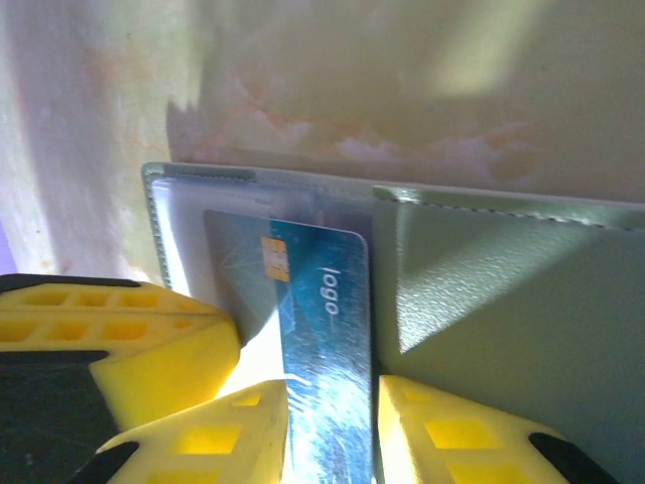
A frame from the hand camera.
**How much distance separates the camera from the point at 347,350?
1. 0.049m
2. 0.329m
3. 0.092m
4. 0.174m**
3.

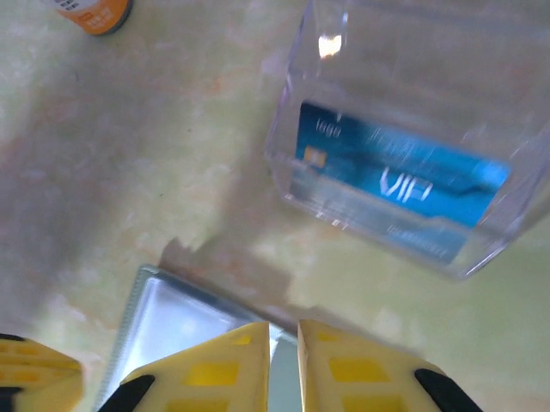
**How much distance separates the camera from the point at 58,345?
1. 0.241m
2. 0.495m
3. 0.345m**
1.

